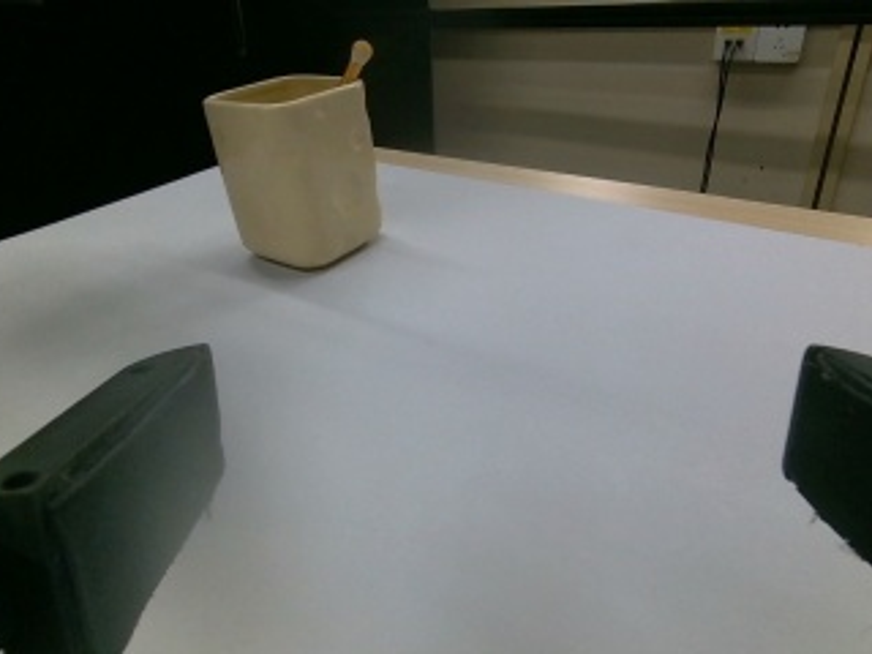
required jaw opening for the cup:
98 millimetres
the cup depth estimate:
347 millimetres
